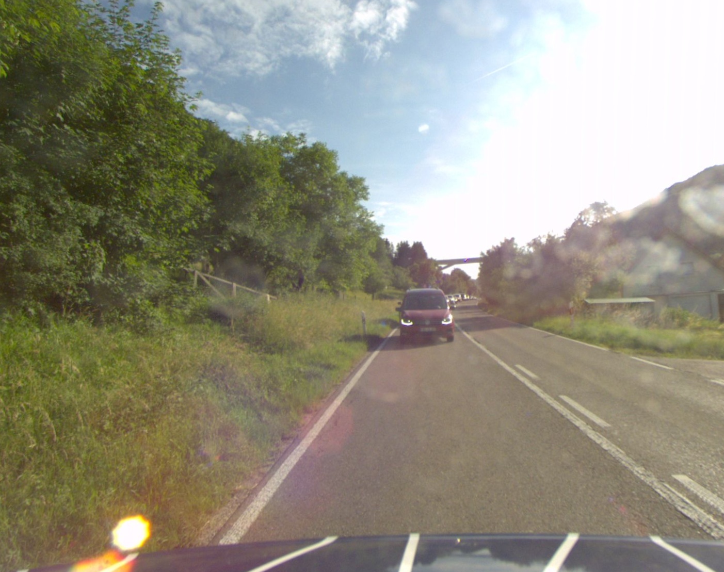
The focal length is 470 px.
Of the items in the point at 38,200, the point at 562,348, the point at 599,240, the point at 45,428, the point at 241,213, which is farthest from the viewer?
the point at 599,240

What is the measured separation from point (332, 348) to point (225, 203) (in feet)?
32.4

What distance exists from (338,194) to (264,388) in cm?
2547

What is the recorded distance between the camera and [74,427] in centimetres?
510

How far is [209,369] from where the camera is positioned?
8532 millimetres

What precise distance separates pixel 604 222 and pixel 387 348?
77.5 feet

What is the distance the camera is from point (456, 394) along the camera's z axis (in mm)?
7594

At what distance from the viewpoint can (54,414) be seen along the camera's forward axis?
208 inches

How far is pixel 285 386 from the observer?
7.91 metres

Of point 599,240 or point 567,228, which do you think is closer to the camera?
point 599,240

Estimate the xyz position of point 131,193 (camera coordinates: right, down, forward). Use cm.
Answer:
(-452, -183, 1009)

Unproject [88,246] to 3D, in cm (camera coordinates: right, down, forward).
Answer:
(-539, -77, 1020)

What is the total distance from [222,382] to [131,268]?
4.72 m

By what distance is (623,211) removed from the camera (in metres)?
30.7

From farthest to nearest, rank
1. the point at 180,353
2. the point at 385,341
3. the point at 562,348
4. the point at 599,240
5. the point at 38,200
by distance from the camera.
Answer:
1. the point at 599,240
2. the point at 385,341
3. the point at 562,348
4. the point at 180,353
5. the point at 38,200

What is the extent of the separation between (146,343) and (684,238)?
44730 millimetres

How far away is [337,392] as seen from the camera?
328 inches

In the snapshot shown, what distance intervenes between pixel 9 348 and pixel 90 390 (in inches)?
50.6

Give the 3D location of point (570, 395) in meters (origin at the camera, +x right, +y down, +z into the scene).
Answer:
(3.32, 1.73, 7.02)

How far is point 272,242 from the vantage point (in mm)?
20989

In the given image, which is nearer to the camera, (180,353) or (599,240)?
(180,353)

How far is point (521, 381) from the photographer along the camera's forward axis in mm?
8305

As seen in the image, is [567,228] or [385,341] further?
[567,228]
